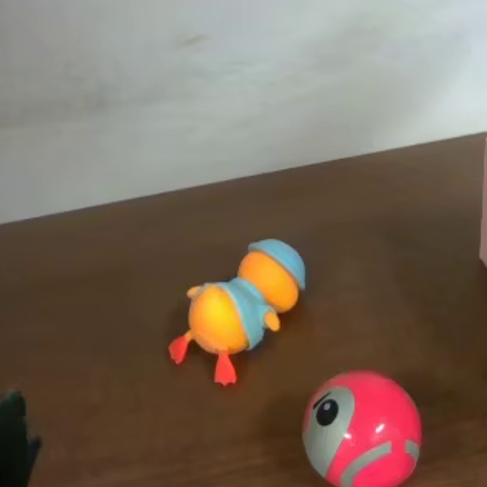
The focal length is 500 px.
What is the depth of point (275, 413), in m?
0.306
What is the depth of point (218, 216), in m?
0.551
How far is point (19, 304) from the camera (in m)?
0.467
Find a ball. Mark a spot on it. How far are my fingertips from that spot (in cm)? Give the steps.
Where the fingertips would meet: pixel (271, 415), depth ≈ 9.5 cm
Ball: pixel (361, 430), depth ≈ 22.4 cm
Forward = object depth - fingertip depth = 22.4 - 9.5 = 12.9 cm
Right of the fingertips ≈ 3.9 cm
Down from the fingertips ≈ 5.3 cm
Total distance = √(forward² + right² + down²) = √(12.9² + 3.9² + 5.3²) = 14.5 cm
